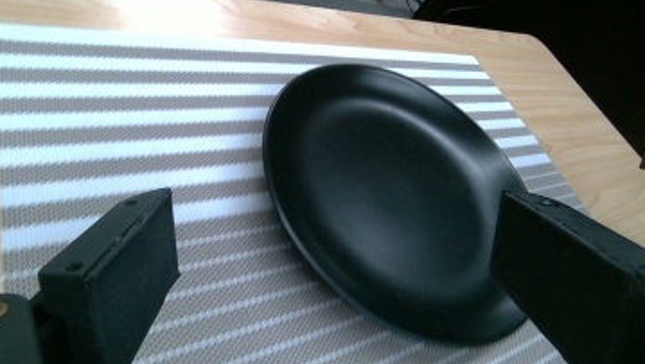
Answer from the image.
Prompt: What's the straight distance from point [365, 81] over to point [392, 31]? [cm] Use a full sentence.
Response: The actual distance between point [365, 81] and point [392, 31] is close to 14.2 centimetres.

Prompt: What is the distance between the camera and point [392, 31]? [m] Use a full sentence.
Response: The estimated depth of point [392, 31] from the camera is 0.415 metres.

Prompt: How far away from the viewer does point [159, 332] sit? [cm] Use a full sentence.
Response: The camera is separated from point [159, 332] by 17.3 centimetres.

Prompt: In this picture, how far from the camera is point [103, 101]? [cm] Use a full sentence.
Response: The camera is separated from point [103, 101] by 22.4 centimetres.

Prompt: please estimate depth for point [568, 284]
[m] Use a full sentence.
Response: In this image, the depth of point [568, 284] is roughly 0.076 metres.

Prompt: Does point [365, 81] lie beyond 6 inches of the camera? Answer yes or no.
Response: yes

